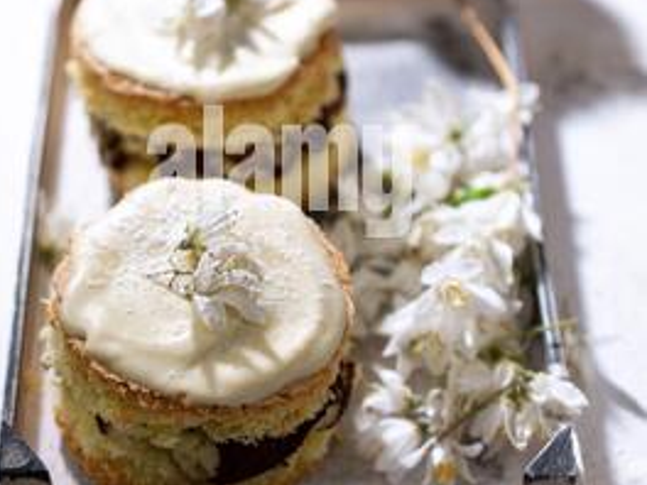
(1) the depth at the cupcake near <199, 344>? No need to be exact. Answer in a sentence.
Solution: The cupcake near <199, 344> sits about 743 mm away.
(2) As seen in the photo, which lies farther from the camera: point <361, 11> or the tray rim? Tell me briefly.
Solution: Probably point <361, 11>.
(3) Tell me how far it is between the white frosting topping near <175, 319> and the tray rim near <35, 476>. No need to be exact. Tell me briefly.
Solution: 59 mm
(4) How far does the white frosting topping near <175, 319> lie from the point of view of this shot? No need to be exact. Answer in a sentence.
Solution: The camera is 750 mm from the white frosting topping near <175, 319>.
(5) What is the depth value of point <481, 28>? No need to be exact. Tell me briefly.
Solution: Close to 914 mm.
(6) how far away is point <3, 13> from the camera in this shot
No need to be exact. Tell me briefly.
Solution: Estimated at 964 mm.
